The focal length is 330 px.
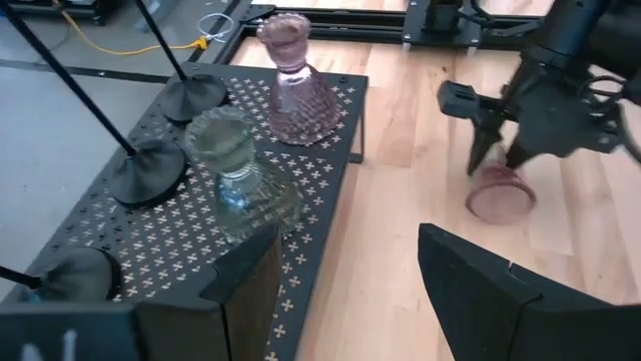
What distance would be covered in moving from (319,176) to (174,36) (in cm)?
242.8

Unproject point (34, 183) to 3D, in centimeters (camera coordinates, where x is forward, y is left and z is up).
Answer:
(161.2, 145.1, 0.2)

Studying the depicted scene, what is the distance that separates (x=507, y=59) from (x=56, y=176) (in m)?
1.984

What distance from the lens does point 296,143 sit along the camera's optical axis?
280 mm

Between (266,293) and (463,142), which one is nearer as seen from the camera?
(266,293)

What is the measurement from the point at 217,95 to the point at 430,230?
27.9 centimetres

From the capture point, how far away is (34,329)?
35 millimetres

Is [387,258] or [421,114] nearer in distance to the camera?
[387,258]

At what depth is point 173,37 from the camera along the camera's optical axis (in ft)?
7.260

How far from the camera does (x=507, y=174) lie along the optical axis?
34.7cm

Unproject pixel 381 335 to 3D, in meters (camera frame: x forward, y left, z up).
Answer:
(0.316, -0.057, -0.149)

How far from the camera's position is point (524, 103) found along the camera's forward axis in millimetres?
304

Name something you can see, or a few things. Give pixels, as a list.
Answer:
- greenish glass holder [235,175]

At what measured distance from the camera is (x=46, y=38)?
233.8 centimetres

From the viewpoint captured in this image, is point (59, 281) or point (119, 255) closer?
point (59, 281)

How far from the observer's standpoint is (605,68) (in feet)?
0.843

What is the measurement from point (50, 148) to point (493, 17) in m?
2.123

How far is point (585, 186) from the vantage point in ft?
1.257
